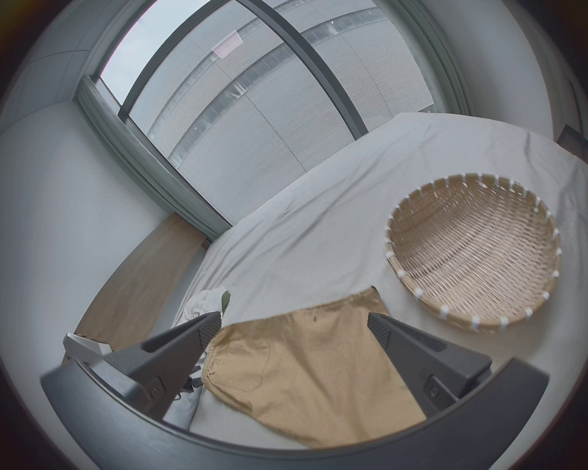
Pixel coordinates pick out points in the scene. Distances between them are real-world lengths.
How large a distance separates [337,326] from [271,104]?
133.2 centimetres

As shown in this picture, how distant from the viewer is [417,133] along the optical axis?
0.51 m

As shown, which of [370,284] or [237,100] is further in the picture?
[237,100]

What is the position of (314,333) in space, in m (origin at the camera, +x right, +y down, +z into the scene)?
(0.039, 0.179, 0.262)

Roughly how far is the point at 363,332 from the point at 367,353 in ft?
0.12

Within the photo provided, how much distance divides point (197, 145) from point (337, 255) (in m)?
1.38

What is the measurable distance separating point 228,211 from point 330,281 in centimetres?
131.1

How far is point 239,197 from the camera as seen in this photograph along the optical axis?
1.34m

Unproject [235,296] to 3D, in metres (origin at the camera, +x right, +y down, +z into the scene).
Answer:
(-0.217, 0.228, 0.554)

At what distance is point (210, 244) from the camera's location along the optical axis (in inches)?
55.57

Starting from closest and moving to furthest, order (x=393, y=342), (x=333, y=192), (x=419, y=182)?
(x=393, y=342), (x=419, y=182), (x=333, y=192)

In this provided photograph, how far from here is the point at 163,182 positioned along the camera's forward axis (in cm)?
105.2

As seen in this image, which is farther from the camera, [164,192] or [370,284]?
[164,192]

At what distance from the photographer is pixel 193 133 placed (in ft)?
3.34

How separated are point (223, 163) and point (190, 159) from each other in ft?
1.01

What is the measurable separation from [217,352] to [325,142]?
1.35m

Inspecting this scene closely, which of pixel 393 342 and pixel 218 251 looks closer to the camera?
pixel 393 342

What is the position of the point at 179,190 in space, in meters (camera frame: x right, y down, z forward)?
(-0.951, -0.376, 1.129)

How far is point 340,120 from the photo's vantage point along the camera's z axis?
3.323ft

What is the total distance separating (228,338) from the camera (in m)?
0.36

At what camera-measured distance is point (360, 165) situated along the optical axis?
0.63 metres

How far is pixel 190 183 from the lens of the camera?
1248 millimetres

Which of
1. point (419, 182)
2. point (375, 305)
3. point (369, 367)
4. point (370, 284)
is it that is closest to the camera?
point (369, 367)
